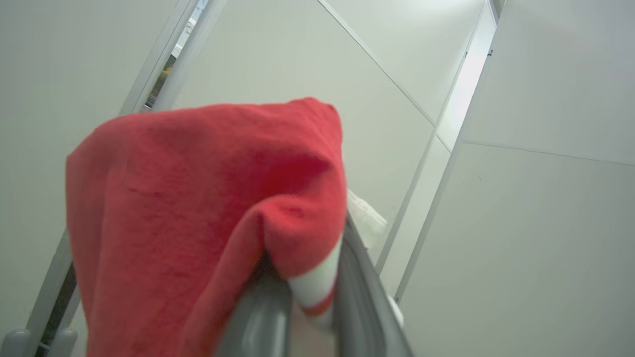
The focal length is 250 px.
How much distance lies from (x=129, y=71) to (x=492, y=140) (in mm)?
1106

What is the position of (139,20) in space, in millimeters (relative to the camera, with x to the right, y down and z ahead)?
(-347, -308, 462)

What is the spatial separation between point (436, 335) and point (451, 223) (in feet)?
1.27

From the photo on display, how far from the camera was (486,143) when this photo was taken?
35.12 inches

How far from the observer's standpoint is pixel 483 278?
30.54 inches

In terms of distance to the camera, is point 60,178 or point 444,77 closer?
point 60,178

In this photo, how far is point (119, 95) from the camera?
0.47 meters

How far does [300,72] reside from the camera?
696 millimetres

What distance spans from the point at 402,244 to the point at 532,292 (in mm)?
522

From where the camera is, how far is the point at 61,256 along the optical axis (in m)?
0.46

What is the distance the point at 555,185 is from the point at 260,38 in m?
0.97

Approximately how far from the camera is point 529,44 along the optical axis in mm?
880

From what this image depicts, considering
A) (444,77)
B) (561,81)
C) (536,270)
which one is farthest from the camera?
(444,77)

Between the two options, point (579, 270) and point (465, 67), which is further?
point (465, 67)

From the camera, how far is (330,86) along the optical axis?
76.8 cm

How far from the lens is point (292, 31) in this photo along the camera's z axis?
0.65 meters

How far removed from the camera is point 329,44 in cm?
73.1

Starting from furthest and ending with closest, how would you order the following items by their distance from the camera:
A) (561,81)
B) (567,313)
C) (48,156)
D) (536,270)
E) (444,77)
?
1. (444,77)
2. (561,81)
3. (536,270)
4. (567,313)
5. (48,156)

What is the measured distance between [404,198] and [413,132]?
30.8 centimetres

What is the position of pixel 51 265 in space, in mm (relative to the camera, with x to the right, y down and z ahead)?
(-526, 179, 455)

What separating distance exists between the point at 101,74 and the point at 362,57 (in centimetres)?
70.8

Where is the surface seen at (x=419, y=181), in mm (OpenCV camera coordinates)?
(496, 23, 1152)

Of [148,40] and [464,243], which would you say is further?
[464,243]
